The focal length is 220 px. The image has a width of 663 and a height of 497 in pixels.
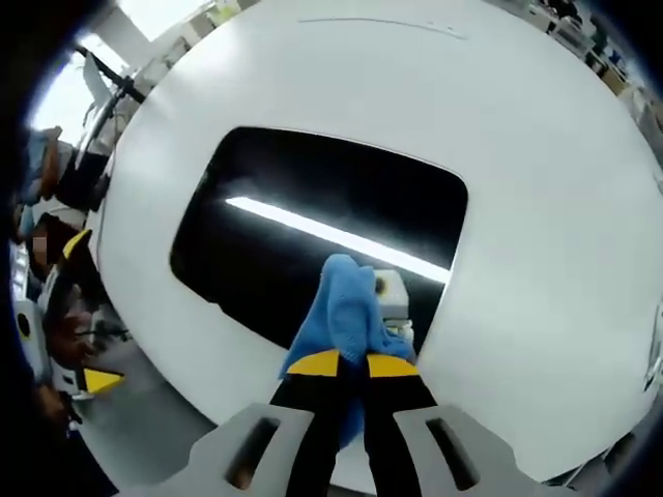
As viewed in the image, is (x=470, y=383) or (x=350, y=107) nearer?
(x=470, y=383)

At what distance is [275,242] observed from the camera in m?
0.15

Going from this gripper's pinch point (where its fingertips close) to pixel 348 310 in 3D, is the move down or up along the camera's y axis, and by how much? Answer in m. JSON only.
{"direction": "up", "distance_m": 0.027}

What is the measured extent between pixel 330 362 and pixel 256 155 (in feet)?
0.55

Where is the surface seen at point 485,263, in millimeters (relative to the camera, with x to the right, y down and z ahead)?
(99, 7, 129)

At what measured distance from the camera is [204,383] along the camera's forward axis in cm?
14.6

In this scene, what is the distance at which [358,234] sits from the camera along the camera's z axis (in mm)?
140

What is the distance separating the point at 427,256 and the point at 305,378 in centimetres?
10.0

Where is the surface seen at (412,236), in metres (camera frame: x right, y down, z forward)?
(0.044, -0.011, 0.134)

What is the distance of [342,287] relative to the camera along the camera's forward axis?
11.0 centimetres

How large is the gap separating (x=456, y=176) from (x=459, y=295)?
0.08 m

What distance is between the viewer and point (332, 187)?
147mm

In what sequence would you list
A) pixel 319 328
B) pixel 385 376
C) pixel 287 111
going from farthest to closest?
pixel 287 111 → pixel 319 328 → pixel 385 376

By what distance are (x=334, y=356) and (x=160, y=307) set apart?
201mm

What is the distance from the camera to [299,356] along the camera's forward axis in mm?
118

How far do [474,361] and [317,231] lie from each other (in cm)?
14.5

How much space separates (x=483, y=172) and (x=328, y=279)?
0.14 metres

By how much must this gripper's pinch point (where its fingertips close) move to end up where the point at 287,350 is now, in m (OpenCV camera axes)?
(-0.051, 0.014, 0.013)

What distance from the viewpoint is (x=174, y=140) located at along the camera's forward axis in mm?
202

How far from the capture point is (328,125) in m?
0.16

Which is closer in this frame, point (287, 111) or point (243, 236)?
point (243, 236)

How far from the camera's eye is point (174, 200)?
180 mm

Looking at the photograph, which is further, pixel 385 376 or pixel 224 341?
pixel 224 341

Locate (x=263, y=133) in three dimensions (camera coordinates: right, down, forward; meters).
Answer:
(-0.072, -0.108, 0.166)

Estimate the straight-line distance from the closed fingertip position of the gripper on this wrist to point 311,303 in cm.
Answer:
4.1

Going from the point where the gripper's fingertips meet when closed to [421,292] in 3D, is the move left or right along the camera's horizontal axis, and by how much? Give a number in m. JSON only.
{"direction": "right", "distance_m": 0.037}

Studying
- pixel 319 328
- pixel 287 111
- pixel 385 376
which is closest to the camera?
pixel 385 376
